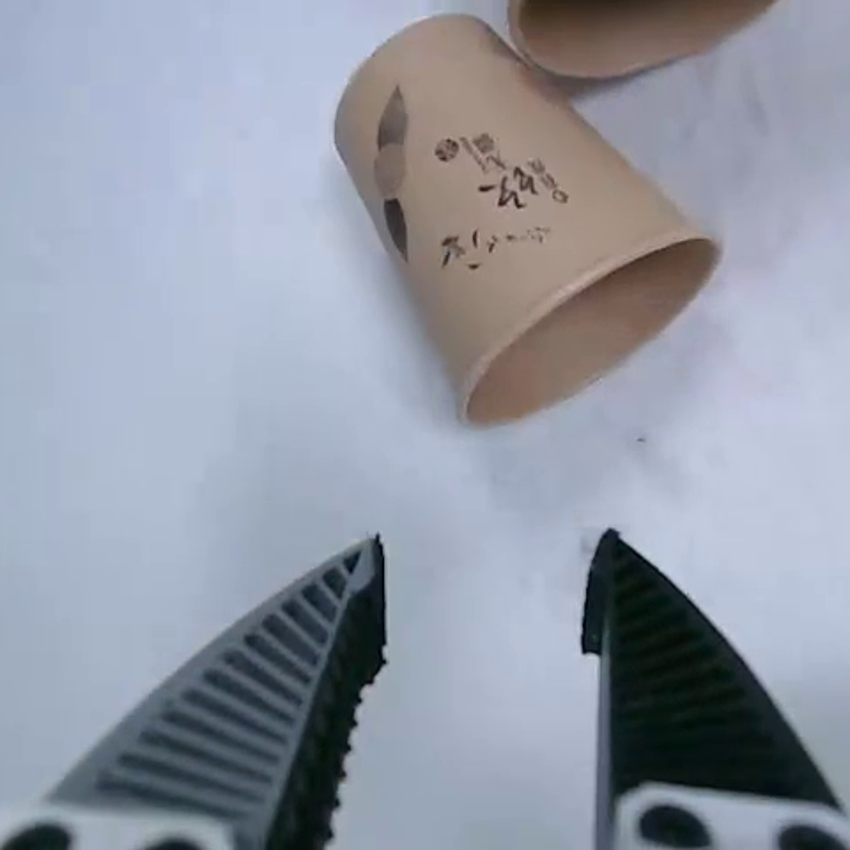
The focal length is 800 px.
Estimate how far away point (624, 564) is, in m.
0.123
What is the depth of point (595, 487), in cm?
23.7
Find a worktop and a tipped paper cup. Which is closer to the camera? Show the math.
Worktop: pixel (78, 355), depth ≈ 34.4 cm
Tipped paper cup: pixel (521, 224), depth ≈ 17.0 cm
Depths: 17.0 < 34.4
Closer to the camera: tipped paper cup
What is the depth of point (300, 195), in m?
0.277
